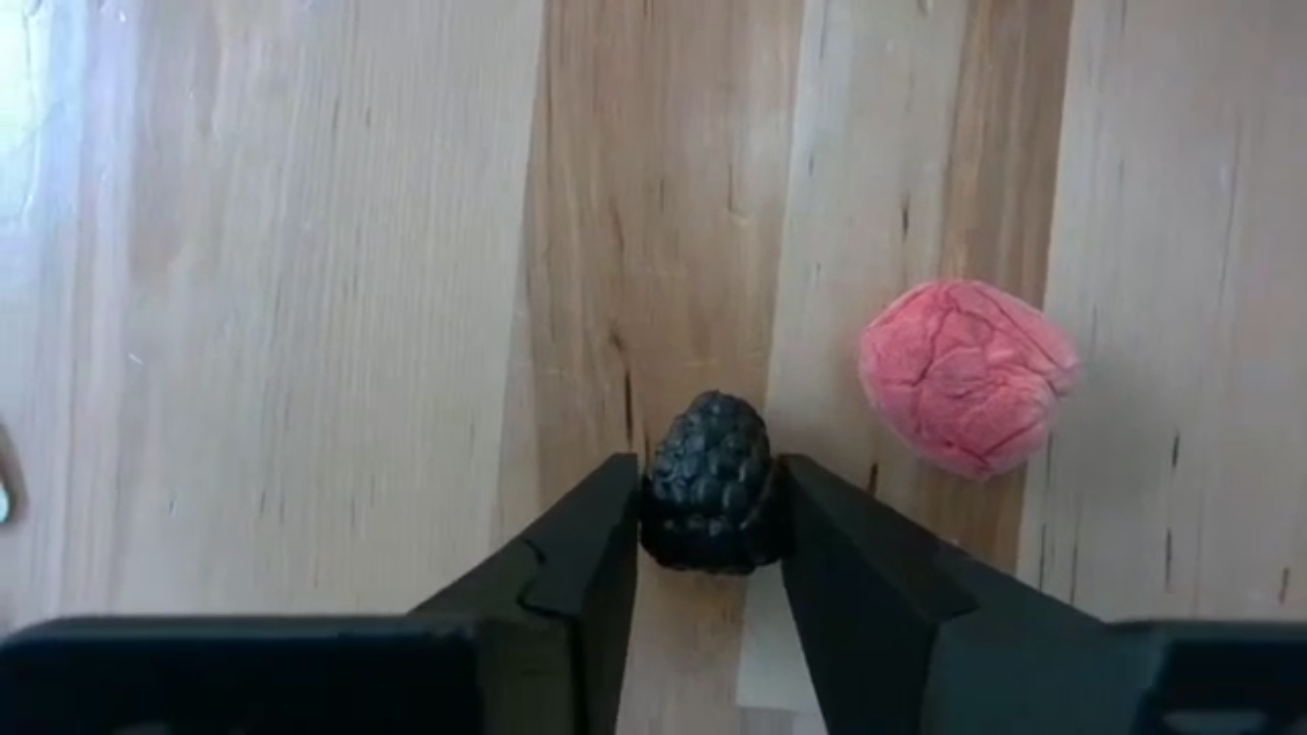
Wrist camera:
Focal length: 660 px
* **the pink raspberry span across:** 2.8 cm
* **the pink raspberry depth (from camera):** 9.0 cm
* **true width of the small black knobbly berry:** 2.0 cm
